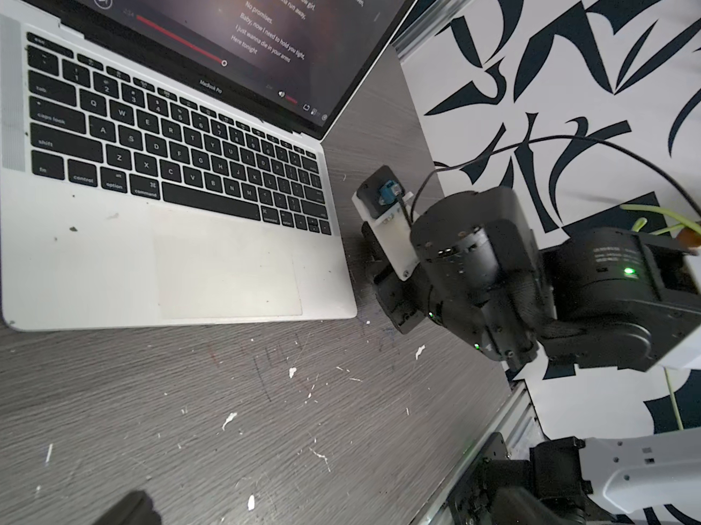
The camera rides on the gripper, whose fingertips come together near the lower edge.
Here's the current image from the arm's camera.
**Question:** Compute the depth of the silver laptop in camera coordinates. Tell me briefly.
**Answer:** Approximately 306 millimetres.

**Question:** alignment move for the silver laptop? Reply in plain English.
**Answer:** 126 millimetres to the left and 93 millimetres up to line up with the silver laptop.

